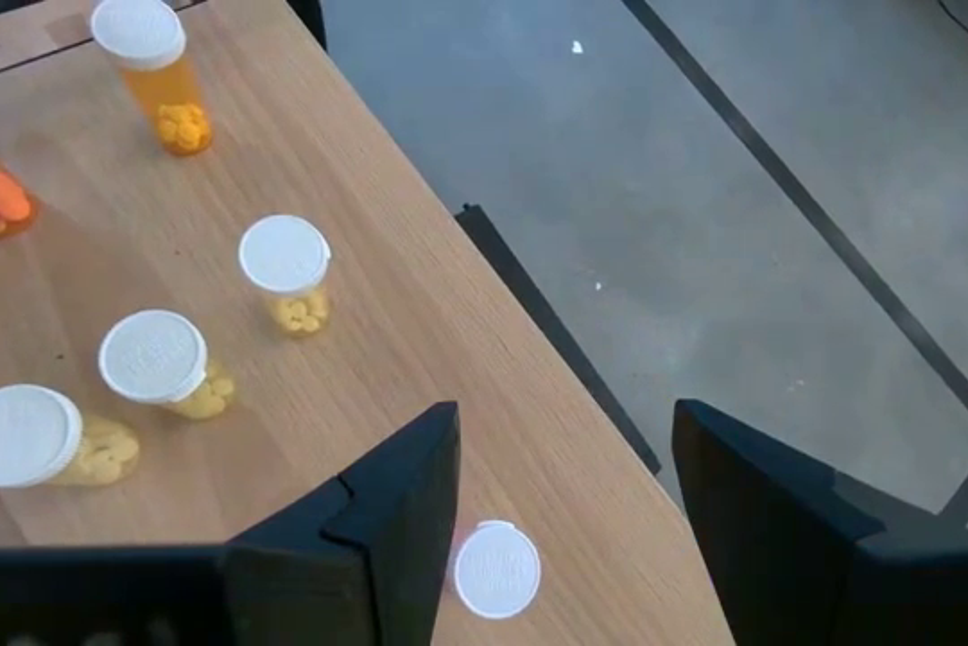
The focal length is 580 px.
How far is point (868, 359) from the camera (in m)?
1.563
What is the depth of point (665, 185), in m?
1.552
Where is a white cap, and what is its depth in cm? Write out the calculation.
Location: (17, 433)
Edges: (17, 384), (17, 487)
Size in the image = 487 − 384 = 103 px
Actual size ≈ 2.7 cm
Distance = focal length × actual size ÷ size in the image = 580 × 2.7 ÷ 103 = 15.2 cm
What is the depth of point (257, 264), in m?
0.179
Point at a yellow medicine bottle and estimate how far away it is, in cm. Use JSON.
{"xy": [137, 27], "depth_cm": 19.1}
